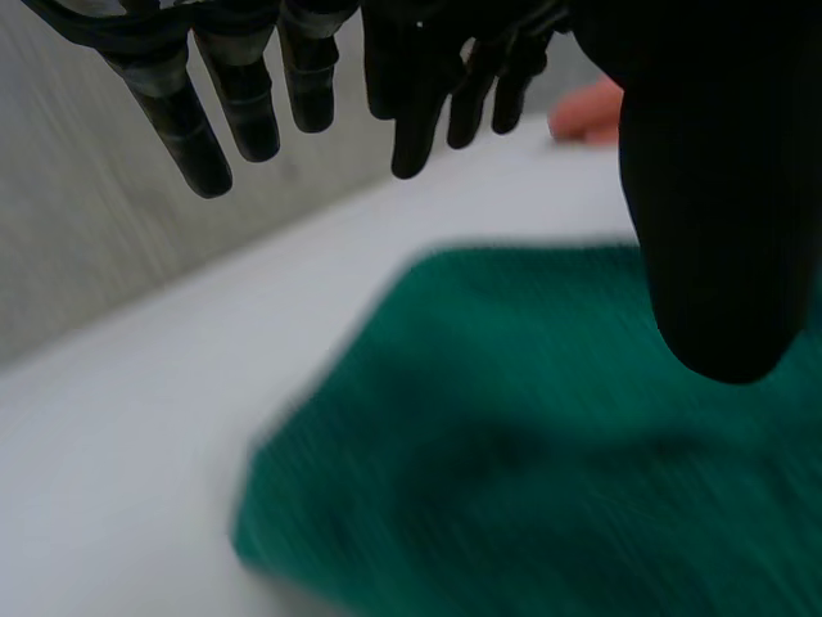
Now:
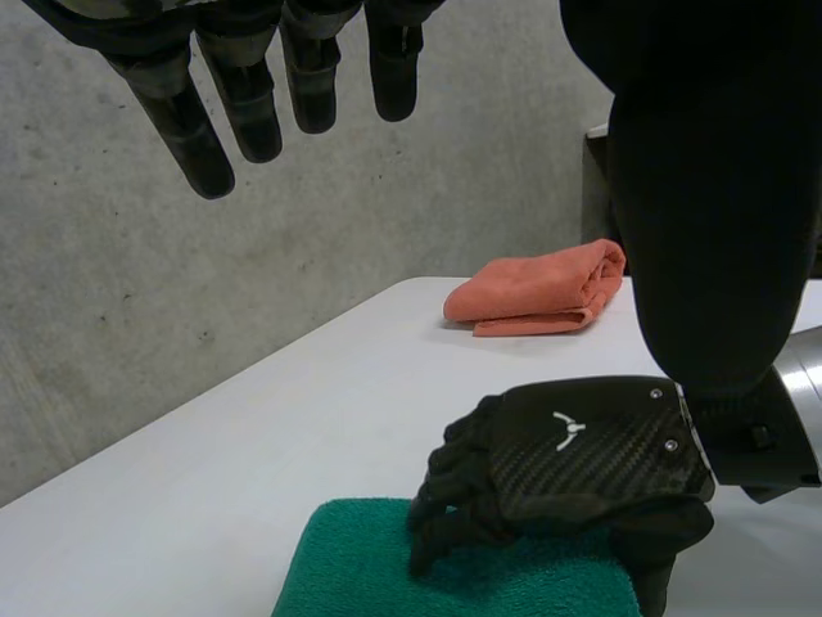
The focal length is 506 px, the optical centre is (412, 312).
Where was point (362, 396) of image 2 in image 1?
[448, 209]
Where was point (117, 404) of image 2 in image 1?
[204, 231]
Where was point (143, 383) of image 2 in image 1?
[228, 212]
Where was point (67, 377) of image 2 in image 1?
[154, 198]
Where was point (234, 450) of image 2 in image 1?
[309, 262]
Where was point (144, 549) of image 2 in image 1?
[213, 336]
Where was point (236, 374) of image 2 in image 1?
[323, 212]
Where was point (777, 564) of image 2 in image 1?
out of view
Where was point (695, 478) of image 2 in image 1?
moved
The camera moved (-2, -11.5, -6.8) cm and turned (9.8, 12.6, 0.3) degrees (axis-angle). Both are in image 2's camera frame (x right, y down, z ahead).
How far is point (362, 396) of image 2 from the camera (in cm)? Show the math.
Match in image 1: (448, 209)
Lens distortion: small
With the camera's turn undone = (448, 209) rotated by (-9.8, -12.6, -0.3) degrees = (336, 297)
Shift in y = 297 − 396 = -99 px
Pixels from centre = 297 − 312 = -15 px
Depth = (focal length × move down − pixels from centre × move ahead) / shift = (506 × (-11.5) − (-15) × (-6.8)) / (-99) = (-5819 − 102) / (-99) = -5921 / (-99) = 59.8 cm
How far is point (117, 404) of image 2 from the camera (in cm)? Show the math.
Match in image 1: (204, 231)
Lens distortion: small
With the camera's turn undone = (204, 231) rotated by (-9.8, -12.6, -0.3) degrees = (62, 315)
Shift in y = 315 − 404 = -89 px
Pixels from centre = 315 − 312 = 3 px
Depth = (focal length × move down − pixels from centre × move ahead) / shift = (506 × (-11.5) − 3 × (-6.8)) / (-89) = (-5819 − (-20.4)) / (-89) = -5798.6 / (-89) = 65.2 cm
